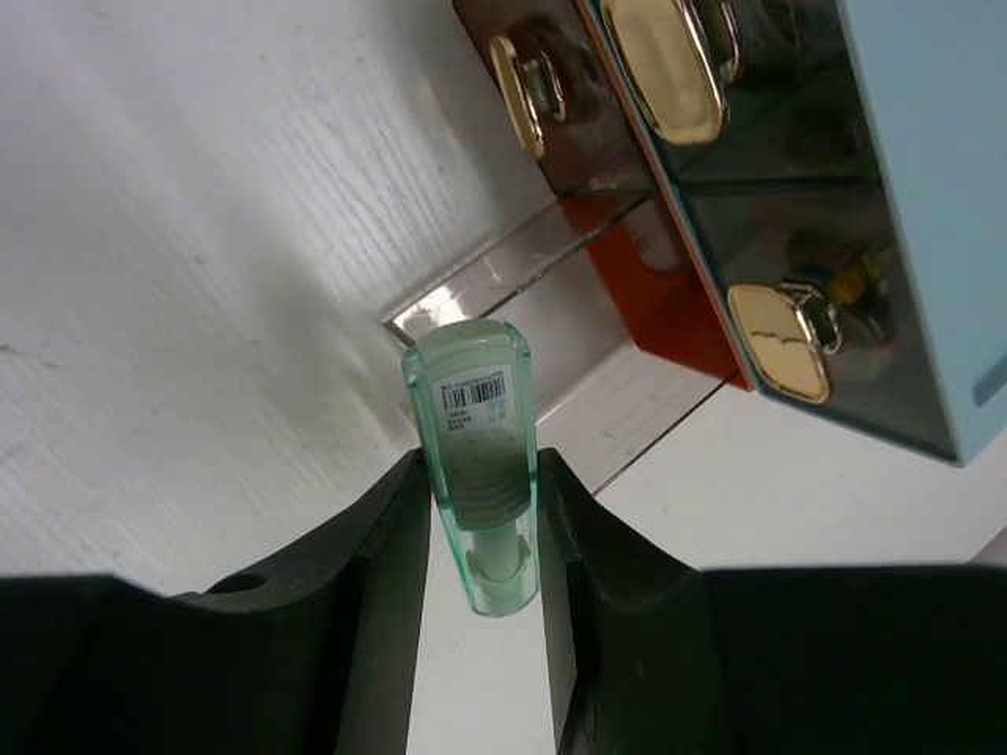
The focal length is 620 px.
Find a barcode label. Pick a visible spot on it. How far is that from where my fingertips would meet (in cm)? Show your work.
Where the fingertips would meet: pixel (484, 462), depth ≈ 14.9 cm
Barcode label: pixel (475, 416), depth ≈ 13.3 cm
Ahead = object depth - fingertip depth = 13.3 - 14.9 = -1.6 cm
Right of the fingertips ≈ -0.1 cm
Down from the fingertips ≈ -1.2 cm
Total distance = √(ahead² + right² + down²) = √((-1.6)² + (-0.1)² + (-1.2)²) = 2.0 cm
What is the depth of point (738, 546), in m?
0.351
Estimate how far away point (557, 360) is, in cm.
27.3
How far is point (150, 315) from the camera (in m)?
0.207
